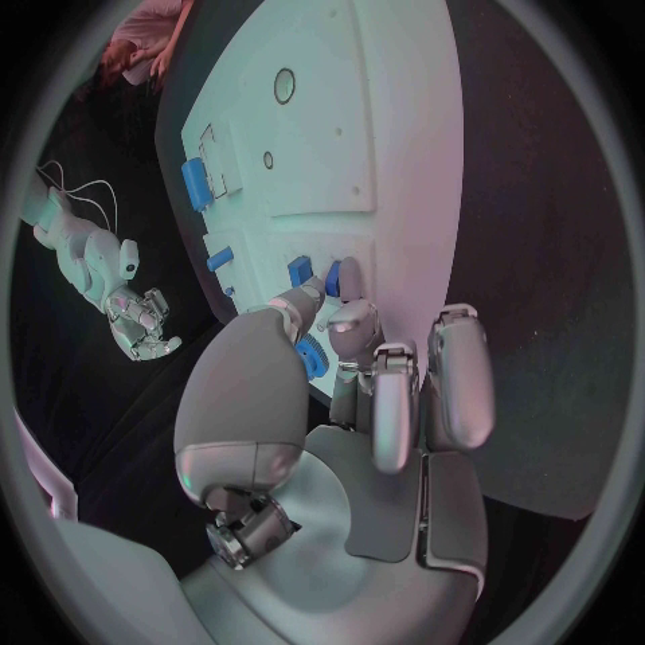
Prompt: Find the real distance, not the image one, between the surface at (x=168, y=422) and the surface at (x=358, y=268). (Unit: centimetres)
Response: Around 107.7 cm.

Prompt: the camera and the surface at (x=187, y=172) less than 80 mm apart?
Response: Nope.

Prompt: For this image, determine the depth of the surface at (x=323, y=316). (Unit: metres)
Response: Around 0.187 m.

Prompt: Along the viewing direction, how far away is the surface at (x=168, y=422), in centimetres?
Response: Around 67.7 cm.

